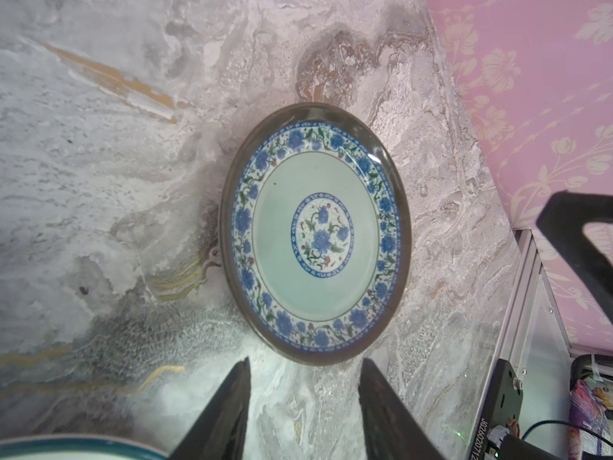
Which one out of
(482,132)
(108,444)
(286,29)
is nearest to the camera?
(108,444)

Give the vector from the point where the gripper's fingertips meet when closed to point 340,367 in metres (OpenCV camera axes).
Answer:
(0.025, 0.041, 0.088)

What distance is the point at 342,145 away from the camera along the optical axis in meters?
0.186

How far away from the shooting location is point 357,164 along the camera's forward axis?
0.195m

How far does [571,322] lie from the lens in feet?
1.594

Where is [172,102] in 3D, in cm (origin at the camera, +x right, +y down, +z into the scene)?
(-6.8, -6.0, 13.0)

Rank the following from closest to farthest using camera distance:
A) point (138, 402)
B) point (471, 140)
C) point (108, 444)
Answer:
point (108, 444)
point (138, 402)
point (471, 140)

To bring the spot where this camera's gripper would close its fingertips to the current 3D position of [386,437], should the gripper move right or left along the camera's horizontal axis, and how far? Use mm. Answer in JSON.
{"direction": "right", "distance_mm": 21}

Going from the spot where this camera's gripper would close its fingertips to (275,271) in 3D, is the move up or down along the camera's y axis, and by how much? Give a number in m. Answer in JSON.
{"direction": "up", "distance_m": 0.026}

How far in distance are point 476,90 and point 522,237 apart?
0.235m

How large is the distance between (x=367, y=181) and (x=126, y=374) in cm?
18.1

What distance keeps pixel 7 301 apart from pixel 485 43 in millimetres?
471

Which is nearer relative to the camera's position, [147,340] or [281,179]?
[147,340]

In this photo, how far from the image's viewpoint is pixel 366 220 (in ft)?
0.663

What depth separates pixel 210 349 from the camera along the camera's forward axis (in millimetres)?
134

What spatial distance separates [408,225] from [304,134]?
0.352ft

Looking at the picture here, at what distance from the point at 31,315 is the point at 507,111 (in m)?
0.489

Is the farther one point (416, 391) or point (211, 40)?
point (416, 391)

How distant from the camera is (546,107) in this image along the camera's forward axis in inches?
12.65

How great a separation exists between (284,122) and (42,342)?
143mm

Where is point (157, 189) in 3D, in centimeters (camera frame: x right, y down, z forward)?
(-7.2, -1.8, 12.4)

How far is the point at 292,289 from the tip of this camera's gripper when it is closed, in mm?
69

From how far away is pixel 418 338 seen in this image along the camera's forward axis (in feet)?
0.771

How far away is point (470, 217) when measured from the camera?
1.011 ft

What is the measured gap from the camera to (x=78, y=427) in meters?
0.103

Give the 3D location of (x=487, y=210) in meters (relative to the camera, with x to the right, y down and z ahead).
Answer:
(0.238, -0.025, 0.338)
